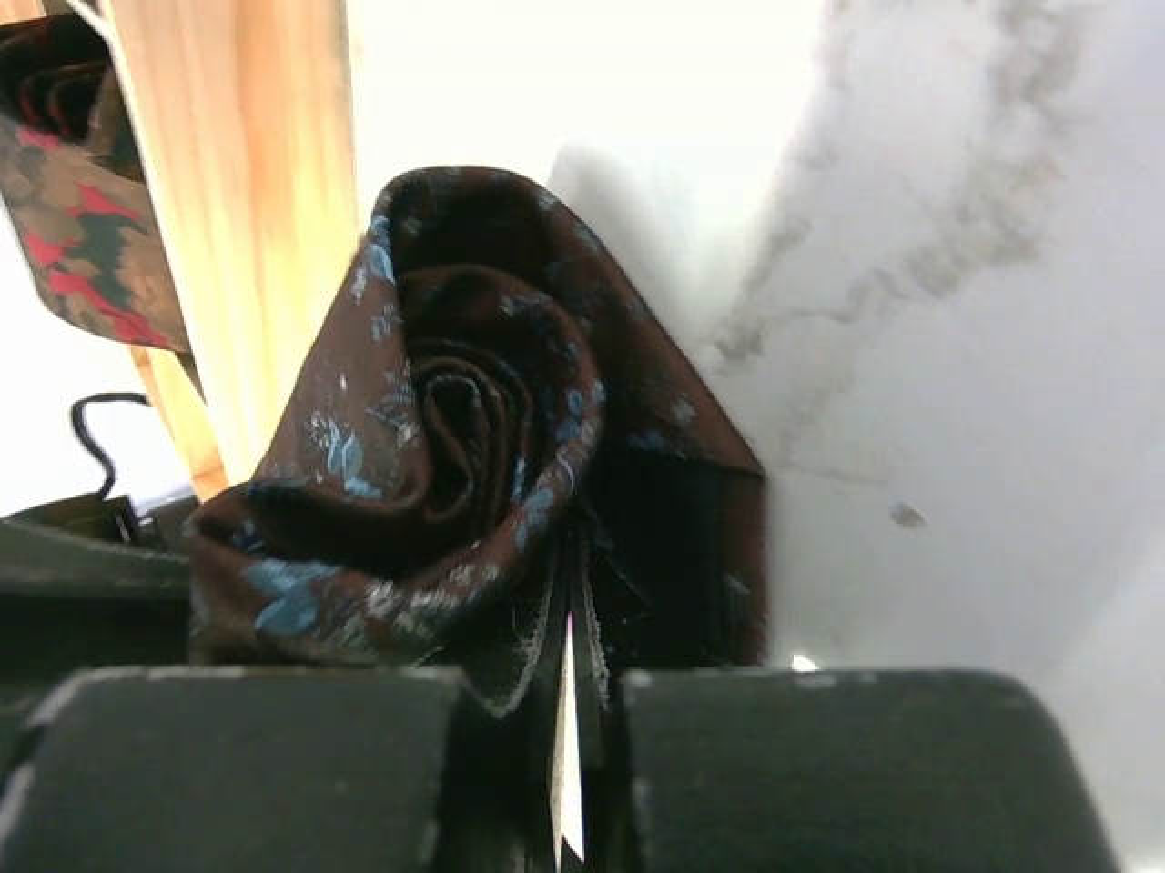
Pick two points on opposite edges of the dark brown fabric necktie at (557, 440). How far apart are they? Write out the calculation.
True size ≈ 7.8 cm
Edge pixels: (273, 440), (741, 440)
Apparent size = 741 - 273 = 468 px
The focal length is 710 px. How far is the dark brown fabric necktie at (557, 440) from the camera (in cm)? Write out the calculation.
Distance from the camera = focal length × true size / apparent size = 710 × 7.8 / 468 = 11.8 cm
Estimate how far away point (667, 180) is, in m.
0.106
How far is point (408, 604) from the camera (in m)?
0.081
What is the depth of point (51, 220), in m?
0.199
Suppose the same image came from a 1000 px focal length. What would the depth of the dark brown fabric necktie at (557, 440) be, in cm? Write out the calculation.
Distance from the camera = focal length × true size / apparent size = 1000 × 7.8 / 468 = 16.7 cm
